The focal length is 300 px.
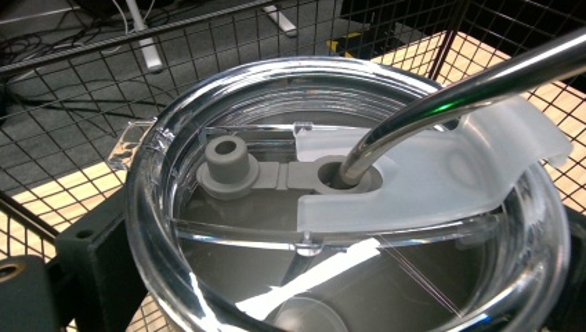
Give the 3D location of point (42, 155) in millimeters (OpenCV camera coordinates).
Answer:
(-950, -40, 1126)

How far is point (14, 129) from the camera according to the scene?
1216 millimetres

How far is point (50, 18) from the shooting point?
5.629 feet

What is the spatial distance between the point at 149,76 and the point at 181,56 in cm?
21.7

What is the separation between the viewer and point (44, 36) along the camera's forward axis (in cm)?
167.8

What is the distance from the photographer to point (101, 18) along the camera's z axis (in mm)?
1733

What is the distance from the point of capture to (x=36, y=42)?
1635 millimetres

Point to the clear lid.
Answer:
(172, 228)

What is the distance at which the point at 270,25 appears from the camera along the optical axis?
1780 millimetres

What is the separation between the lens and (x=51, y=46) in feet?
5.306

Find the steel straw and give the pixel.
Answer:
(442, 97)

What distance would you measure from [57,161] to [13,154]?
0.179 m

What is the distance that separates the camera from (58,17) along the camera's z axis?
5.703 ft

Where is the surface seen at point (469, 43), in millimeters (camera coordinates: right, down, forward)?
(264, -184, 447)
